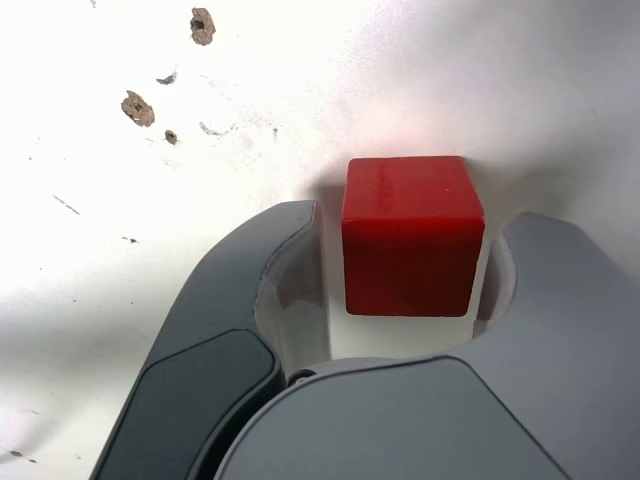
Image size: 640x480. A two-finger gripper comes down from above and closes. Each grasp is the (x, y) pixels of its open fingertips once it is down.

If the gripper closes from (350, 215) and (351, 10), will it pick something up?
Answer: No

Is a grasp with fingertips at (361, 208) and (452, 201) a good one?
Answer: No

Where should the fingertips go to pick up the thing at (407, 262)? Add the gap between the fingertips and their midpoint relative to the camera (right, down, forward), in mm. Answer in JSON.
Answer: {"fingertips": [[324, 219], [492, 217]], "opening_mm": 60, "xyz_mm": [32, -8, 141]}

